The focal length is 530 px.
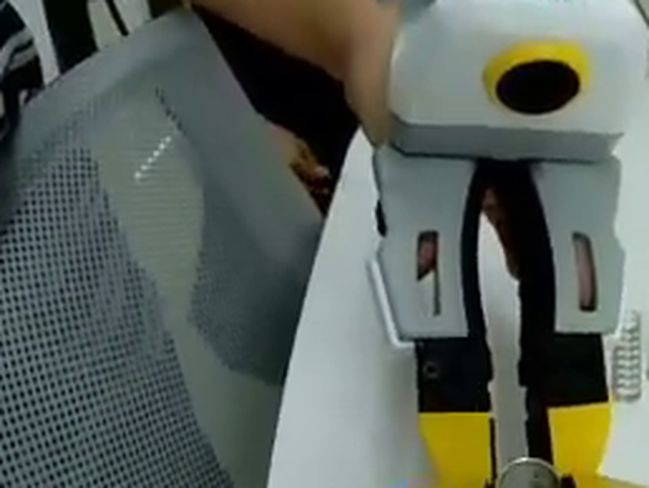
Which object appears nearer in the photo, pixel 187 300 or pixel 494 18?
pixel 494 18

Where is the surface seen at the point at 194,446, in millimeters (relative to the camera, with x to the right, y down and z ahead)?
(-70, 96, 247)

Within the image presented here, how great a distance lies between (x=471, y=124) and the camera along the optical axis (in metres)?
0.145

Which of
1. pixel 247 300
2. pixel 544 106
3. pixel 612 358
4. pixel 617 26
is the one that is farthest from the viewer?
pixel 247 300

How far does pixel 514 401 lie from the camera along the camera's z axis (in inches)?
9.51

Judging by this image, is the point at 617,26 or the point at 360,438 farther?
the point at 360,438

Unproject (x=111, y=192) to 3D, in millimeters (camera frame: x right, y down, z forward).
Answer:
(-107, -24, 248)

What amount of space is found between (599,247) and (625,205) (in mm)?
222

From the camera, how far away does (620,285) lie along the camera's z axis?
0.148 meters

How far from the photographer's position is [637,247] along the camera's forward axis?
30.0 centimetres

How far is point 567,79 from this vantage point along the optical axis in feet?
0.390

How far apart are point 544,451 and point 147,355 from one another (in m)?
0.183

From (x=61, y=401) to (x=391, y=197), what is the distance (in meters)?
0.163

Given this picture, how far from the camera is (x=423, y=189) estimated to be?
164mm

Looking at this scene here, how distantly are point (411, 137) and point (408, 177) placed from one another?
1.5 cm

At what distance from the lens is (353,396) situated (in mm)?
266

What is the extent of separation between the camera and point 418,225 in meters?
0.162

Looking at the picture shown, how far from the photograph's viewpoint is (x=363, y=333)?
29.5 centimetres

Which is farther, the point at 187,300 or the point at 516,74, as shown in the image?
the point at 187,300

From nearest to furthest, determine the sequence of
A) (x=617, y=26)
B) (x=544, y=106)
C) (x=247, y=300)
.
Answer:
(x=617, y=26), (x=544, y=106), (x=247, y=300)

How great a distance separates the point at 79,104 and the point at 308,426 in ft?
0.633

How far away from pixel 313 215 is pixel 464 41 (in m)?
0.264

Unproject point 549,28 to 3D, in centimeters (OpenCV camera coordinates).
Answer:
(5.0, -5.2, 11.0)
